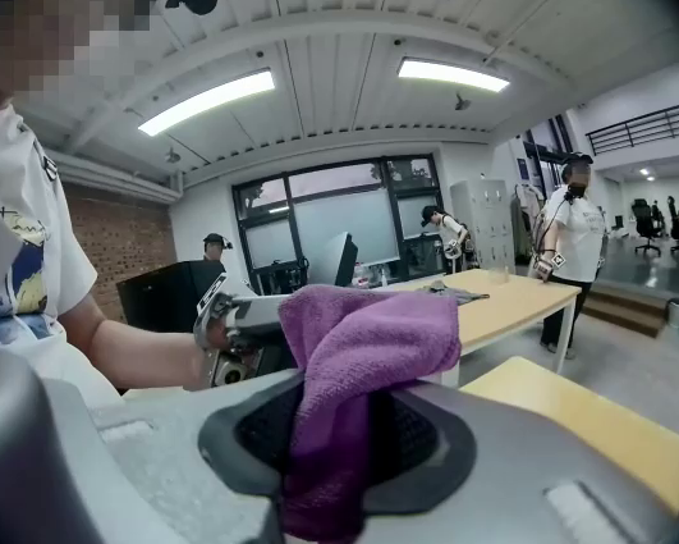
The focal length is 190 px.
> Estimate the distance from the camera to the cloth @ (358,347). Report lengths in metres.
around 0.09m
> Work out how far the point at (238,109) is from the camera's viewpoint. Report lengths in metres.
around 1.54m
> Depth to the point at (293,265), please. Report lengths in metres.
around 3.02m
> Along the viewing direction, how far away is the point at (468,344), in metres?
around 0.61m
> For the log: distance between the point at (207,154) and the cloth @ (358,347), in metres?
around 3.22m
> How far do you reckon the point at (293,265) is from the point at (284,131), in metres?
around 1.93m
